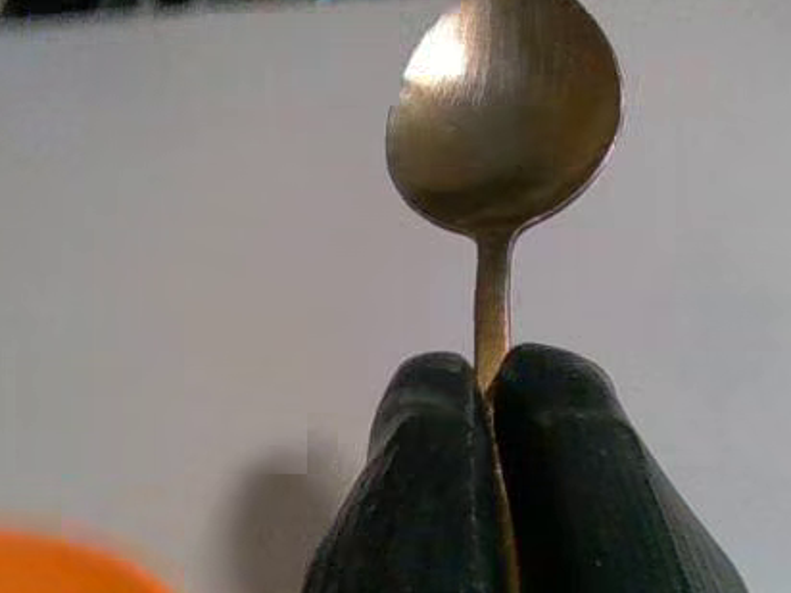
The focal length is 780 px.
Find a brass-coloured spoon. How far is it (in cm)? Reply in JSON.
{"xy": [502, 110], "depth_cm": 12.8}
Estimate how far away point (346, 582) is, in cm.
6.4
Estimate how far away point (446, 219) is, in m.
0.13
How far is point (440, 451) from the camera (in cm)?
7.2
